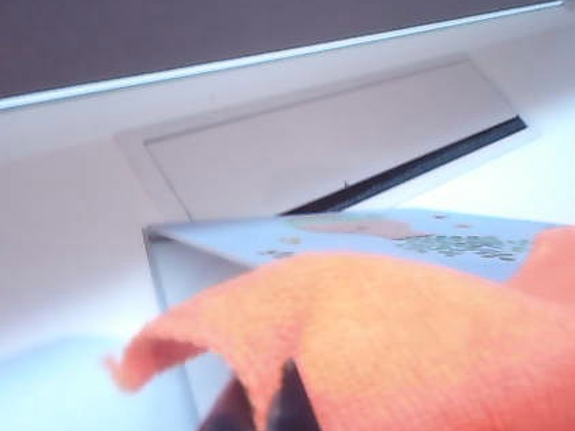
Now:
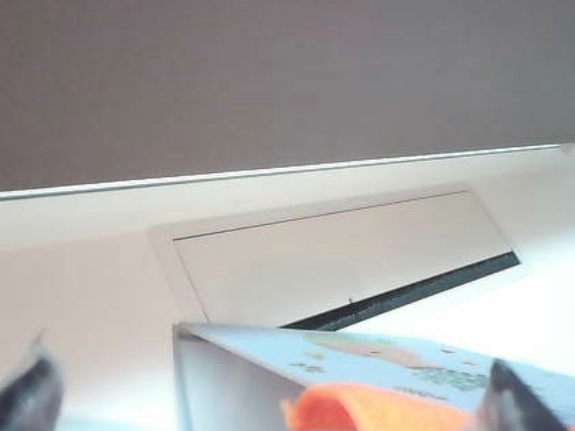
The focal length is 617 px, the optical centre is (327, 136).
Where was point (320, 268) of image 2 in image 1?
[309, 155]
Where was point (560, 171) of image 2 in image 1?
[566, 29]
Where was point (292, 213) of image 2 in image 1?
[273, 103]
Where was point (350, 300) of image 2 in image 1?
[346, 182]
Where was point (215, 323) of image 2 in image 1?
[198, 221]
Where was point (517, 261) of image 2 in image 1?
[524, 125]
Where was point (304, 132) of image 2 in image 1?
[270, 12]
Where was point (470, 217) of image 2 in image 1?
[470, 87]
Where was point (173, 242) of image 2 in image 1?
[145, 145]
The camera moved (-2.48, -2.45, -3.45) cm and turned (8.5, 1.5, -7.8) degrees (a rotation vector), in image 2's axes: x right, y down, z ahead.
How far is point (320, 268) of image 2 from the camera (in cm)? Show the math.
Same point in image 1: (309, 155)
Lens distortion: small
Without the rotation = (309, 155) rotated by (-8.5, -1.5, 7.8) degrees = (284, 244)
Shift in x = 284 - 320 = -36 px
Pixels from centre = 284 - 327 = -43 px
Depth = (focal length * move right - pixels from centre * move ahead) / shift = (617 * (-2.48) - (-43) * (-3.45)) / (-36) = (-1530.16 - 148.35) / (-36) = -1678.51 / (-36) = 46.6 cm
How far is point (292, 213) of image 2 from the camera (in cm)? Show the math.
Same point in image 1: (273, 103)
Lens distortion: small
Without the rotation = (273, 103) rotated by (-8.5, -1.5, 7.8) degrees = (255, 186)
Shift in x = 255 - 292 = -37 px
Pixels from centre = 255 - 327 = -72 px
Depth = (focal length * move right - pixels from centre * move ahead) / shift = (617 * (-2.48) - (-72) * (-3.45)) / (-37) = (-1530.16 - 248.4) / (-37) = -1778.56 / (-37) = 48.1 cm
